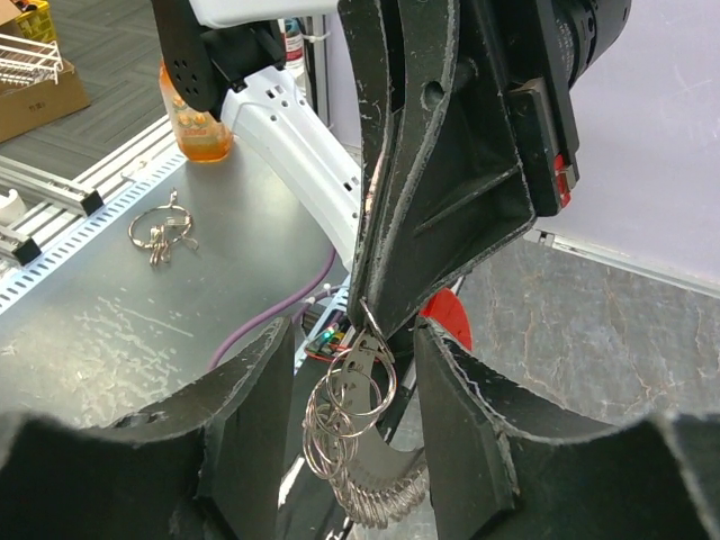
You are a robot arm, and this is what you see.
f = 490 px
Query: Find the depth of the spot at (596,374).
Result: Around 51.2 cm.
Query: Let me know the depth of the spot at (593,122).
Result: Around 58.8 cm.
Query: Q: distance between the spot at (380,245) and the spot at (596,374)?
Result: Around 44.4 cm.
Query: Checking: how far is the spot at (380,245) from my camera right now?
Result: Around 16.1 cm.
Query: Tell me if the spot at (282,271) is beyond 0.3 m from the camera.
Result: Yes.
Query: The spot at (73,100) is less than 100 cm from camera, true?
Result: No.
